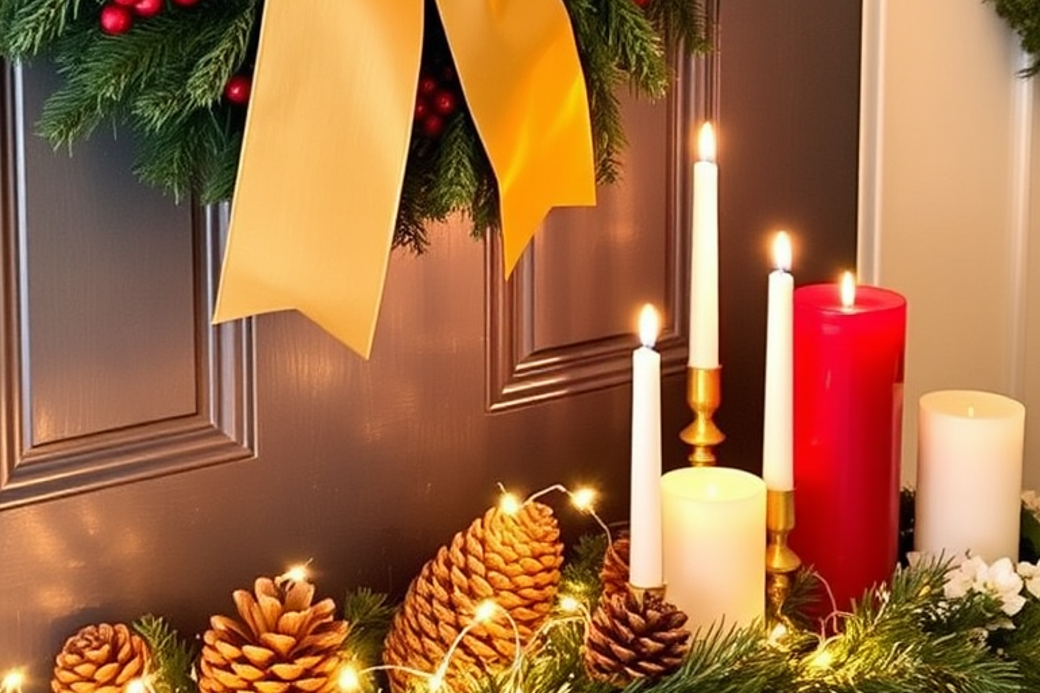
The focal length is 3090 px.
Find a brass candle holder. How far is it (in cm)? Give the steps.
Position in the image: (781, 550)
Opposite edges: (774, 620), (782, 492)
Apparent size = √((782 - 774)² + (620 - 492)²) = 128 px
True size ≈ 6.7 cm
Distance from the camera = focal length · true size / apparent size = 3090 · 6.7 / 128 = 161.7 cm
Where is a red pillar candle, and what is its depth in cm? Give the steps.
Position in the image: (847, 434)
Opposite edges: (847, 277), (847, 607)
Apparent size = 607 - 277 = 330 px
True size ≈ 17.5 cm
Distance from the camera = focal length · true size / apparent size = 3090 · 17.5 / 330 = 163.9 cm
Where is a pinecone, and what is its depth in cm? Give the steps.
Position in the image: (476, 582)
Opposite edges: (391, 689), (554, 519)
Apparent size = √((554 - 391)² + (689 - 519)²) = 236 px
True size ≈ 11.9 cm
Distance from the camera = focal length · true size / apparent size = 3090 · 11.9 / 236 = 155.8 cm
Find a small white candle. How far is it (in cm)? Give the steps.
Position in the image: (646, 458)
Opposite edges: (644, 589), (647, 303)
Apparent size = √((647 - 644)² + (589 - 303)²) = 286 px
True size ≈ 14.1 cm
Distance from the camera = focal length · true size / apparent size = 3090 · 14.1 / 286 = 152.3 cm
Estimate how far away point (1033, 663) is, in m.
1.58
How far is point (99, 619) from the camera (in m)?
1.53
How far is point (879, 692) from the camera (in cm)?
152.1
